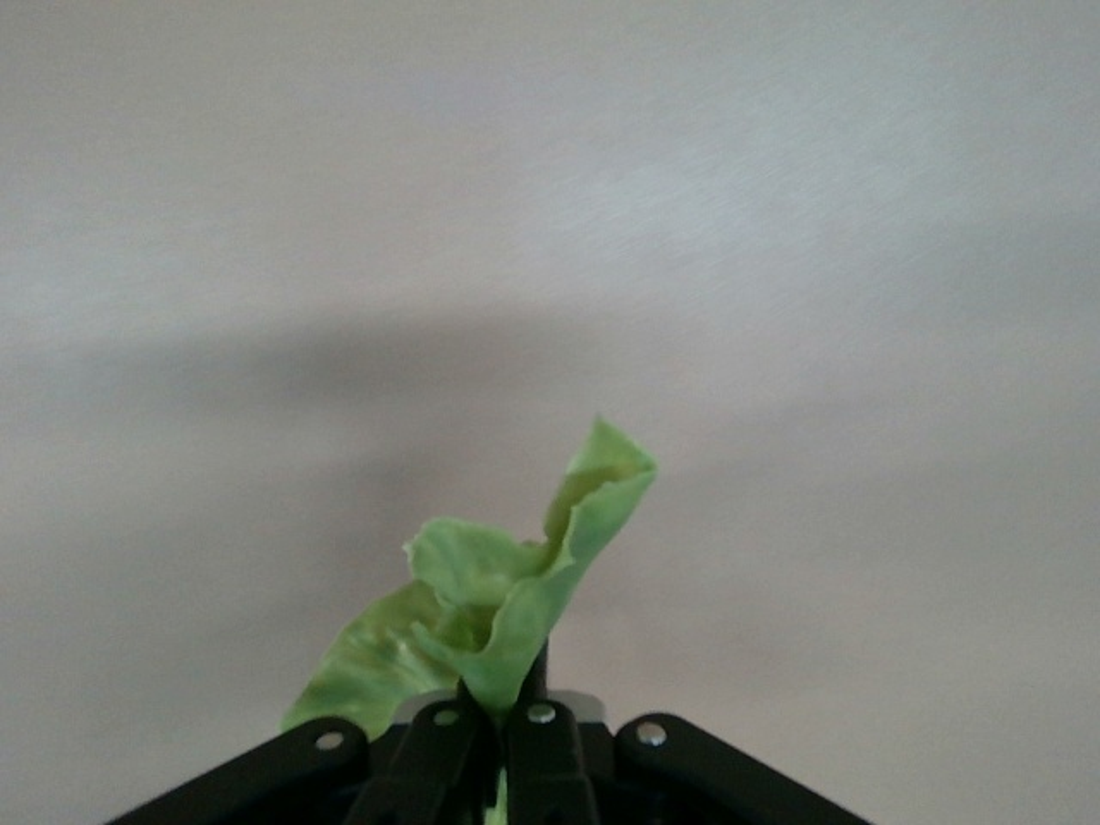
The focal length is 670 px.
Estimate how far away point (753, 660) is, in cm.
25.5
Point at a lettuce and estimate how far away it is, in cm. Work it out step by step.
Location: (487, 593)
Edge pixels: (406, 545), (540, 645)
Apparent span = √((540 − 406)² + (645 − 545)²) = 167 px
Physical span ≈ 3.5 cm
Distance = focal length × physical span ÷ apparent span = 670 × 3.5 ÷ 167 = 14.0 cm
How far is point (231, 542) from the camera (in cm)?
24.6
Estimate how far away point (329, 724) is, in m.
0.111
